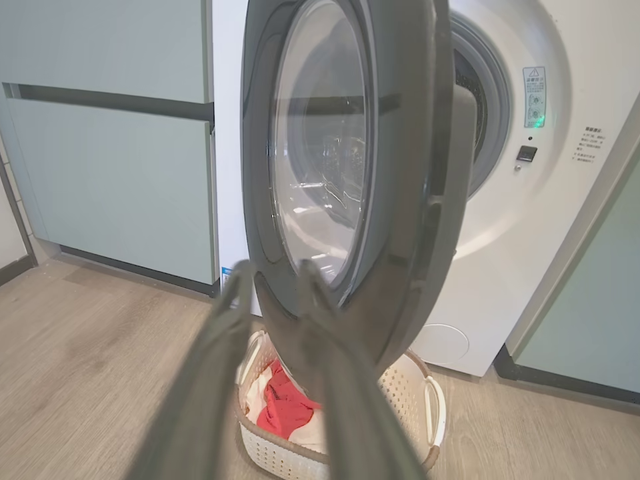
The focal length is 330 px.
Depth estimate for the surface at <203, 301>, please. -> 862 mm
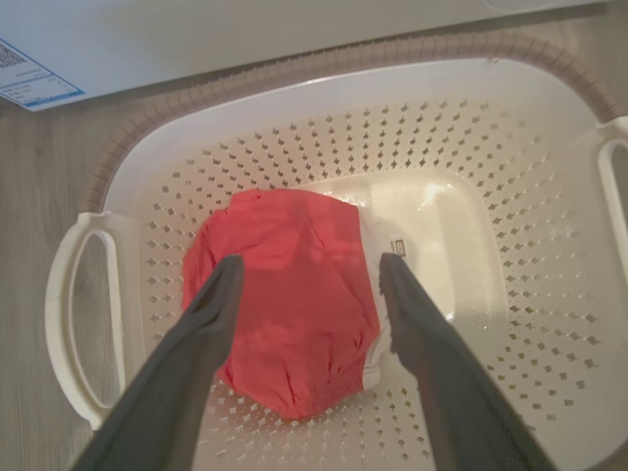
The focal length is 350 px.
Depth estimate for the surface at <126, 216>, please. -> 229 mm
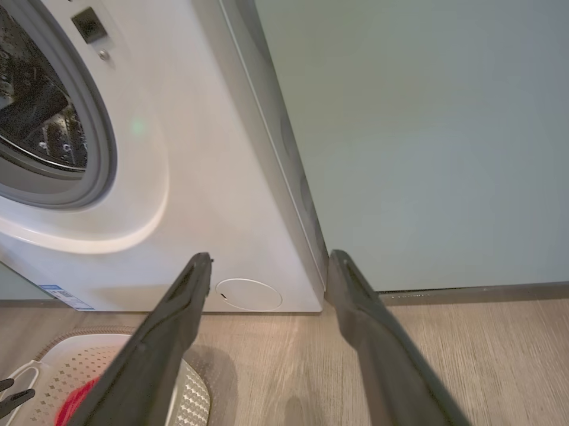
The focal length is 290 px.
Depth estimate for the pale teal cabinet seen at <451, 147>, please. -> 251 mm
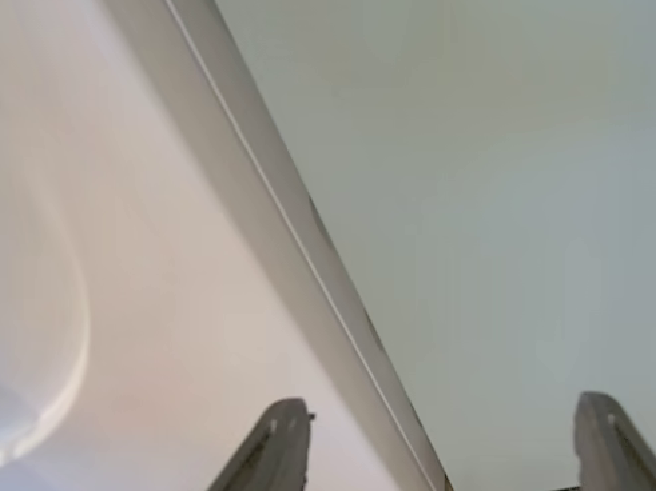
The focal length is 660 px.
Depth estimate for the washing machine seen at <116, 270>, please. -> 355 mm
